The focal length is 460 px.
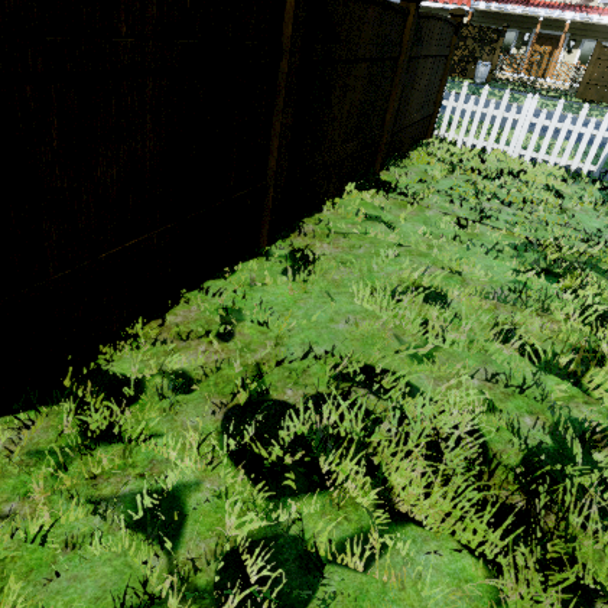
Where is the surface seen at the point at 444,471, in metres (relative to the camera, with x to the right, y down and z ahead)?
(0.66, 0.78, 2.34)

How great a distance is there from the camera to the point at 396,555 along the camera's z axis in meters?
1.97

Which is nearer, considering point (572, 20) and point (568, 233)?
point (568, 233)

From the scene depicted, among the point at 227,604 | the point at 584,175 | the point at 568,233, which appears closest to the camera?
the point at 227,604

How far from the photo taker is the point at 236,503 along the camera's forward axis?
1996 millimetres

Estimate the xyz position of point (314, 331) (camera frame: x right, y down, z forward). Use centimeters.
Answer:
(6, 16, 310)

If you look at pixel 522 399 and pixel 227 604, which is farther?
pixel 522 399

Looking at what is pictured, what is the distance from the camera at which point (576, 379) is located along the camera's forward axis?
9.91 ft

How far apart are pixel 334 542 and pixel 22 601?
1087mm

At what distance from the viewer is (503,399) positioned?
2.83 m

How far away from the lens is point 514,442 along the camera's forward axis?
256 cm

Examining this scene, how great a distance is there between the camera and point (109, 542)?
5.97 ft

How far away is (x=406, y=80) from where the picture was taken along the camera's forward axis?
6186mm

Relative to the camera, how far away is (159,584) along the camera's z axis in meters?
1.74

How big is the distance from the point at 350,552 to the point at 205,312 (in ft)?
5.60

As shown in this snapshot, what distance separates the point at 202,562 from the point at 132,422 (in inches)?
29.6

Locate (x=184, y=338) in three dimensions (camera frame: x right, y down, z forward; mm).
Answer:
(-743, 195, 2838)

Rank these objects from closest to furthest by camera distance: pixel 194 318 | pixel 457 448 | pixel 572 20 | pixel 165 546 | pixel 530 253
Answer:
pixel 165 546 < pixel 457 448 < pixel 194 318 < pixel 530 253 < pixel 572 20

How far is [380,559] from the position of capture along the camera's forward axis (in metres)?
1.94

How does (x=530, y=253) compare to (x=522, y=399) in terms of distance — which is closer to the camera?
(x=522, y=399)

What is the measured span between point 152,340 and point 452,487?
1793 mm

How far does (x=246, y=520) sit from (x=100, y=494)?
2.00 feet

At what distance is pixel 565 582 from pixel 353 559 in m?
0.82
